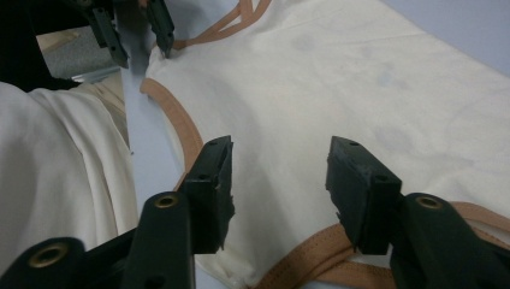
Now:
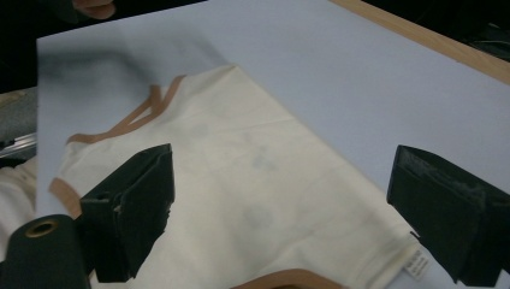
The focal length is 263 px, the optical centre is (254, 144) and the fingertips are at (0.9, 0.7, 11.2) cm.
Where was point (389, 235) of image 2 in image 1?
out of view
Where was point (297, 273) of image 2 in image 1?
[463, 207]
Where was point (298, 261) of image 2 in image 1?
[460, 194]
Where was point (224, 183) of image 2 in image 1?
[344, 99]
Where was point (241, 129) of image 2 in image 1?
[356, 43]
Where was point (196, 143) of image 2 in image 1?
[302, 55]
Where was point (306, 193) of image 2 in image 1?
[455, 118]
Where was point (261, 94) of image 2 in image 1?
[376, 7]
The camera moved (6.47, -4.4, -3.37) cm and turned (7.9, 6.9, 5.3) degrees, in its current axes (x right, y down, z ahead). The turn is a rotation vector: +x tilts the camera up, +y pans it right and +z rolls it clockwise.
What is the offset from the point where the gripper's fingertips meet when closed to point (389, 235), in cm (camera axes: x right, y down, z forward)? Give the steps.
Same point in image 1: out of view, so can't triangulate
Estimated depth ≈ 19.1 cm
Right of the camera = (x - centre x) · depth / focal length = (389 - 254) · 19.1 / 263 = 9.8 cm
Down from the camera = (y - centre y) · depth / focal length = (235 - 144) · 19.1 / 263 = 6.6 cm
Offset = (right, down, depth) - fingertips = (9.8, 6.6, 19.1) - (0.9, 0.7, 11.2) = (8.9, 5.9, 7.9) cm
Between the fingers? no
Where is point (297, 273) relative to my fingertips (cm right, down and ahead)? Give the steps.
Same point in image 1: (463, 207)
Lens distortion: small
Corrected for the turn = (463, 207) rotated by (-7.9, -6.9, -5.3) degrees = (428, 222)
Parallax in x = 428 - 297 = 131 px
Pixels from centre = 428 - 254 = 174 px
Depth = (focal length · move right - pixels from centre · move ahead) / parallax = (263 · 6.47 - 174 · (-3.37)) / 131 = (1701.61 - (-586.38)) / 131 = 2287.99 / 131 = 17.5 cm
Right of the camera = (x - centre x) · depth / focal length = (297 - 254) · 17.5 / 263 = 2.9 cm
Down from the camera = (y - centre y) · depth / focal length = (273 - 144) · 17.5 / 263 = 8.6 cm
Offset = (right, down, depth) - fingertips = (2.9, 8.6, 17.5) - (0.9, 0.7, 11.2) = (2.0, 7.9, 6.3) cm
Between the fingers? no
